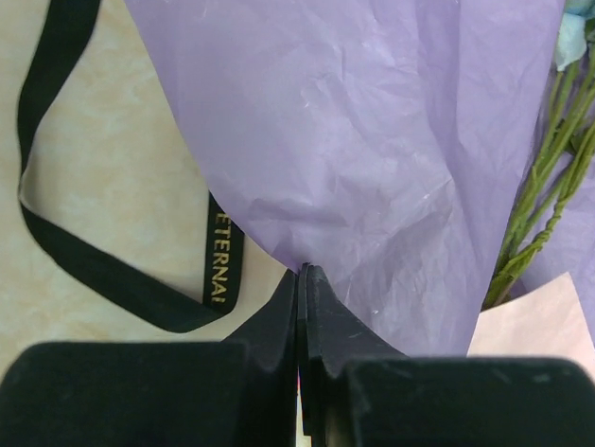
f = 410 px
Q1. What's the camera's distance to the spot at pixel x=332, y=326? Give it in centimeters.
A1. Roughly 8.9 cm

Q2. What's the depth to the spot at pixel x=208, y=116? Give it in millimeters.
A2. Roughly 160 mm

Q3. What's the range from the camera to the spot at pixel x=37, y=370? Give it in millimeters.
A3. Roughly 33 mm

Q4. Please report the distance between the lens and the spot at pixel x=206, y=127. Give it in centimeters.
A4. Roughly 16.0 cm

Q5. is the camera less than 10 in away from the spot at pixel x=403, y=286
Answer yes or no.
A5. Yes

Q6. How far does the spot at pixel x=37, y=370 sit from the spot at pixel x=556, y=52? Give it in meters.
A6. Roughly 0.330 m

